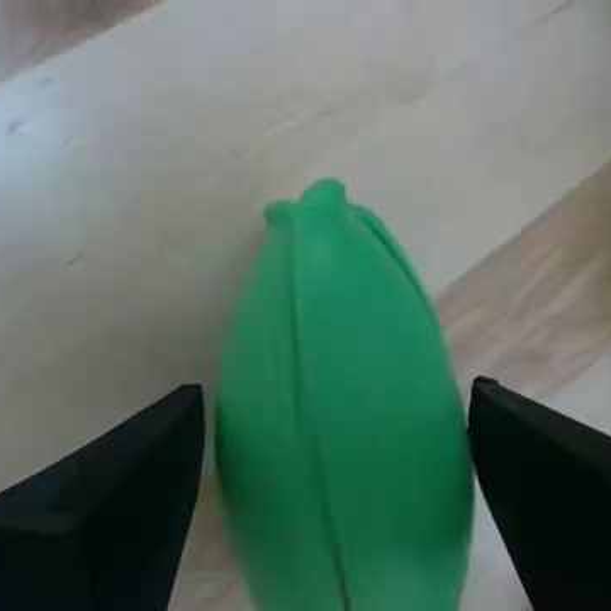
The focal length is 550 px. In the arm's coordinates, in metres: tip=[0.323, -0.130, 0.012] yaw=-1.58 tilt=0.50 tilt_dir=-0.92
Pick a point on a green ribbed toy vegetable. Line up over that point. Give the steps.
Green ribbed toy vegetable: at (341, 448)
Going straight down, the gripper lands at: (332, 407)
Error right in the image ≈ -0.006 m
Error up in the image ≈ -0.004 m
Image right, in the arm's axes = (cos(yaw), sin(yaw)) = (cos(-1.58), sin(-1.58)) = (-0.009, -1.000)
Image up, in the arm's axes = (-sin(yaw), cos(yaw)) = (1.000, -0.009)
Move = error right × image right + error up × image up = -0.006 × (-0.009, -1.000) + (-0.004) × (1.000, -0.009) = (-0.004, 0.006) m
Target = tip + move = (0.323, -0.130) + (-0.004, 0.006) = (0.319, -0.124) m
Length of the move = √((-0.004)² + 0.006²) = 0.007 m
Lined up already (within 0.02 m)? 0.007 < 0.02, so yes
